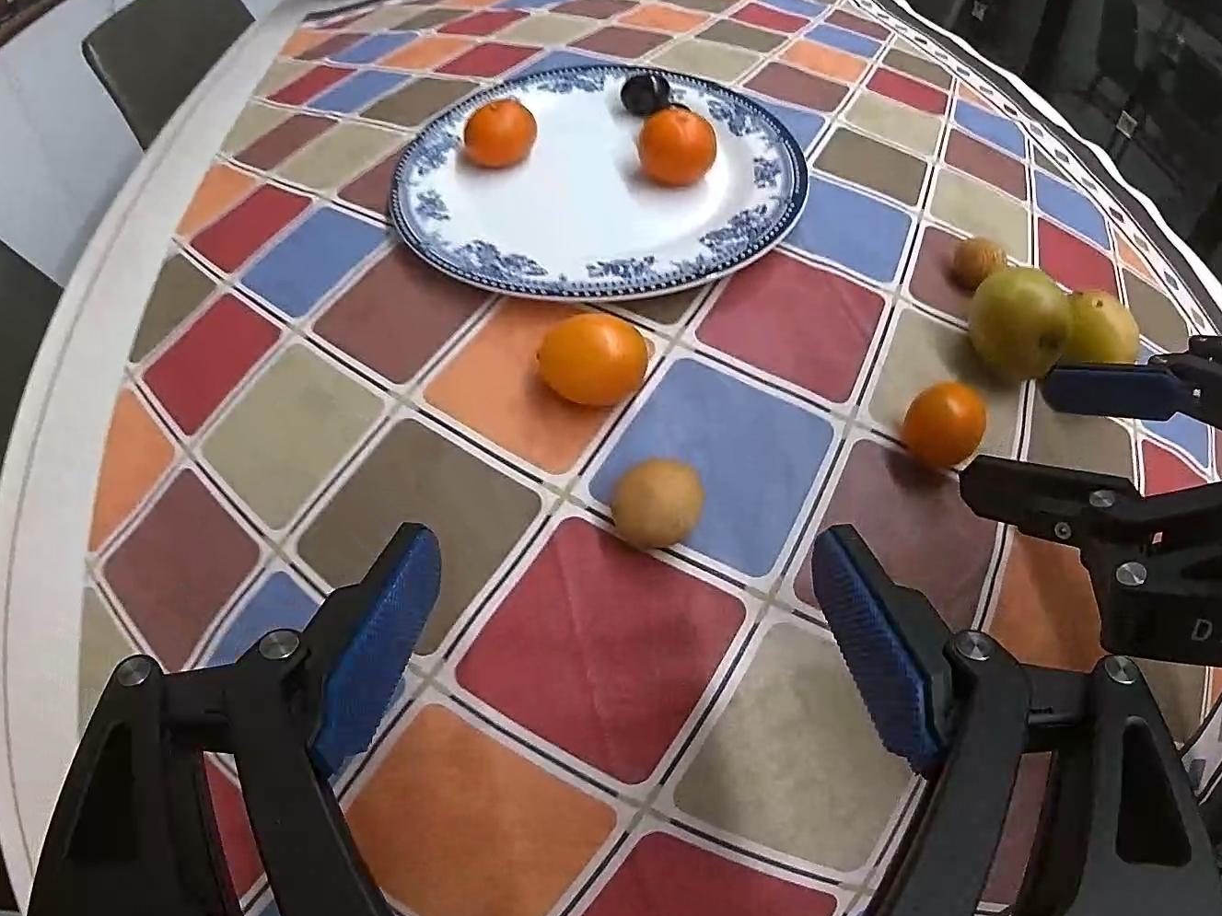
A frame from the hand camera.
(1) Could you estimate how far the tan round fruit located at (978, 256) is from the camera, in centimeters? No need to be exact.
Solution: Looks like 23 centimeters.
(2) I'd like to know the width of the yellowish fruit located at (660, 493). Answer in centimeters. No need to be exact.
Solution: It's about 3 centimeters across.
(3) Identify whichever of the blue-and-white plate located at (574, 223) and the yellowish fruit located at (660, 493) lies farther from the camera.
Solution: The blue-and-white plate is more distant.
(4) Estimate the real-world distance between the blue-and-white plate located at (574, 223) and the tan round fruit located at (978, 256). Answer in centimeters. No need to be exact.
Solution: Around 20 centimeters.
